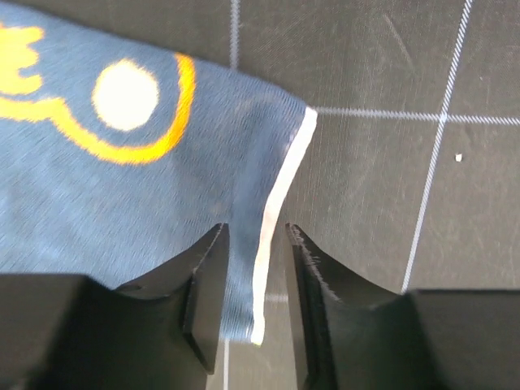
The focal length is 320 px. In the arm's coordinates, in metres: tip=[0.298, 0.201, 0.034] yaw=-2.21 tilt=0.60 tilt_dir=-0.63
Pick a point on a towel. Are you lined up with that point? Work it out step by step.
Towel: at (138, 145)
Going straight down, the gripper lands at: (255, 224)
Offset right in the image: about -0.053 m
Offset up in the image: about 0.039 m
Image right, in the arm's axes = (cos(yaw), sin(yaw)) = (cos(-2.21), sin(-2.21)) = (-0.597, -0.803)
Image up, in the arm's axes = (-sin(yaw), cos(yaw)) = (0.803, -0.597)
Move = offset right * image right + offset up * image up = -0.053 * (-0.597, -0.803) + 0.039 * (0.803, -0.597) = (0.063, 0.019) m
New position = tip + move = (0.298, 0.201) + (0.063, 0.019) = (0.361, 0.220) m
Length of the move = sqrt(0.063^2 + 0.019^2) = 0.066 m
Lined up (within 0.02 m)? 0.066 >= 0.02, so no
